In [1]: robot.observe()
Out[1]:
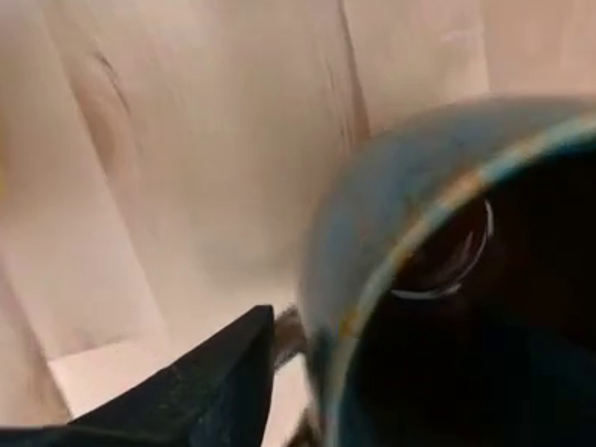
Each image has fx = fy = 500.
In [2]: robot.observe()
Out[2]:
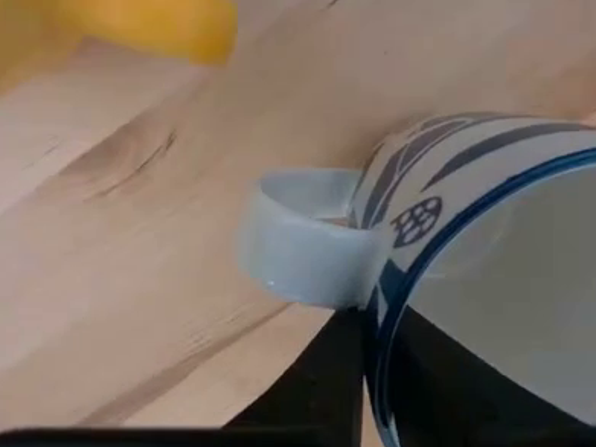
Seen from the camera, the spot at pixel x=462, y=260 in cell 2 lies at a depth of 191 mm.
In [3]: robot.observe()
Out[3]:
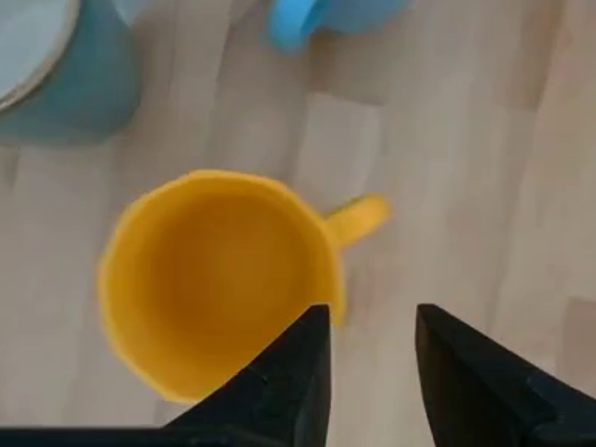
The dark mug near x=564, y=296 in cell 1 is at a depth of 155 mm.
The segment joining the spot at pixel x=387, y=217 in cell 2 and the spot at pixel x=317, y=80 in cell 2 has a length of 73 mm.
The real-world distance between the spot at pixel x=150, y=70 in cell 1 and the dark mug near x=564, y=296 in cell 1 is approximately 153 mm.
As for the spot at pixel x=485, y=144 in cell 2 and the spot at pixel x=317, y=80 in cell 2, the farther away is the spot at pixel x=317, y=80 in cell 2.
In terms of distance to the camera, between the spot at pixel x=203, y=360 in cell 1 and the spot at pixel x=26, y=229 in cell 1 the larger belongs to the spot at pixel x=26, y=229 in cell 1.
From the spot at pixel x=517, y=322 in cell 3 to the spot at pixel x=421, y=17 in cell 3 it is 190 mm.
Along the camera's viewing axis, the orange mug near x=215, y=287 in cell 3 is 274 mm out.
